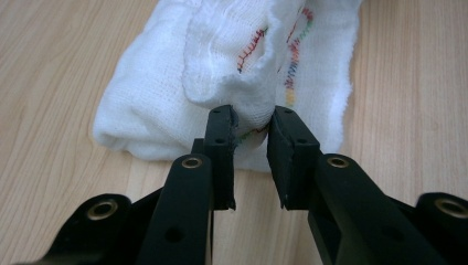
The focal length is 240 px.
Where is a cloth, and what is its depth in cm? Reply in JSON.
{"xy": [254, 55], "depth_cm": 9.2}
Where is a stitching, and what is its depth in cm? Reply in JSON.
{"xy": [261, 32], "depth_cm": 9.4}
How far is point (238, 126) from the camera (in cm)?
9.5
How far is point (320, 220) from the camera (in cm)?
7.1
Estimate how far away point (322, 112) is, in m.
0.133
